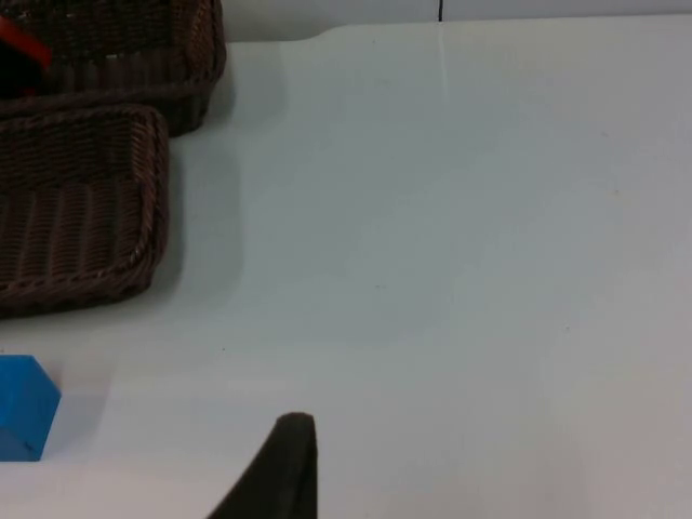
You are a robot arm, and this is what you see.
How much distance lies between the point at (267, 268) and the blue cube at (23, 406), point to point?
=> approximately 192 millimetres
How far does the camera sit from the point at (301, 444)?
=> approximately 102 millimetres
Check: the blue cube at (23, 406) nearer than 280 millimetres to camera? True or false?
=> false
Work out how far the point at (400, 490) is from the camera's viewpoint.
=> approximately 393 millimetres
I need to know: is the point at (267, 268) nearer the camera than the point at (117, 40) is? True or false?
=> true
